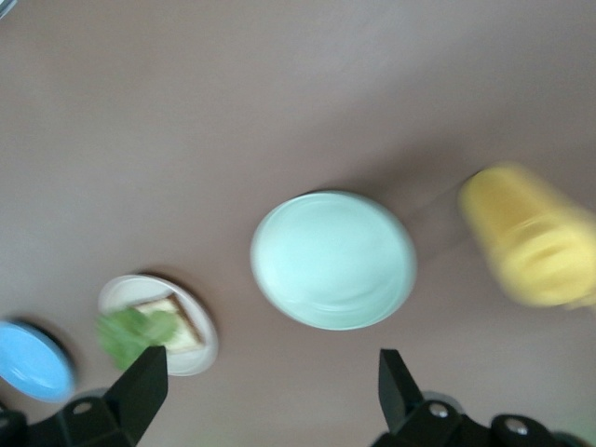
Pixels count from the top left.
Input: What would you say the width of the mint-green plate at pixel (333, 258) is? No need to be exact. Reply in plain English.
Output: That'd be about 8 in.
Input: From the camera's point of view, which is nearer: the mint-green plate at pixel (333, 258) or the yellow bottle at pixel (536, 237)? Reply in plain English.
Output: The yellow bottle, by the look of it.
